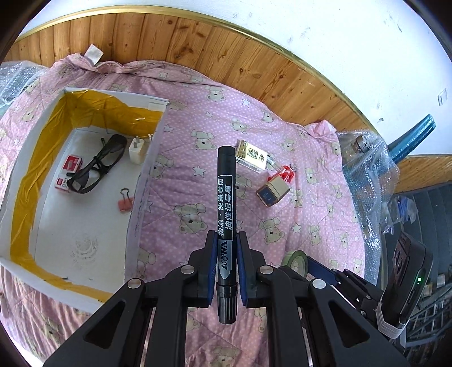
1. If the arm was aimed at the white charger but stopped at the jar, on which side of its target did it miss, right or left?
right
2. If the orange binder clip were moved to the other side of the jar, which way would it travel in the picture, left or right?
right
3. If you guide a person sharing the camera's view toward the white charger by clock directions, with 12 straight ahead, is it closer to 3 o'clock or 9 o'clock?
9 o'clock
